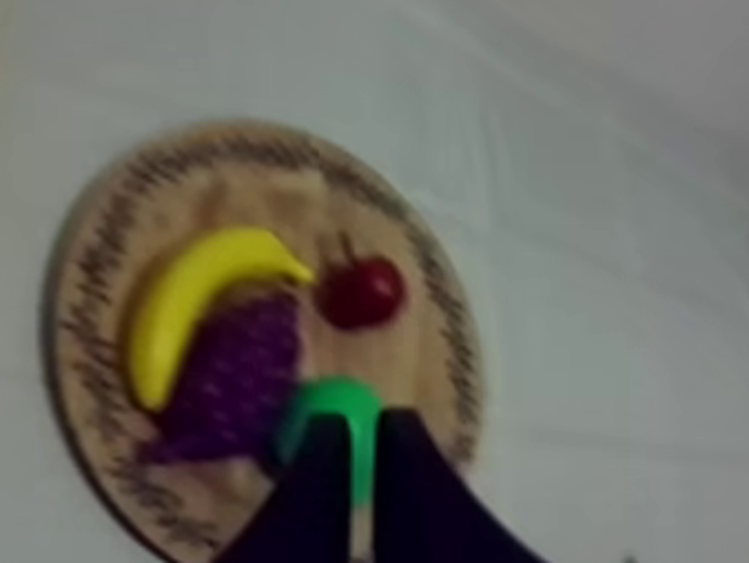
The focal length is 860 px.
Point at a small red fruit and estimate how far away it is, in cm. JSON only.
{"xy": [362, 291], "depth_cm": 57.0}
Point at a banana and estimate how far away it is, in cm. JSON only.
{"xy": [238, 253], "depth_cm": 52.4}
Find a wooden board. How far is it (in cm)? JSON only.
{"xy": [233, 171], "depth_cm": 57.7}
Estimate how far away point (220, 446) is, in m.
0.470
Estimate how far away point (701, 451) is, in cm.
83.0
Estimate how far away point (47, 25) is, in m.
0.539
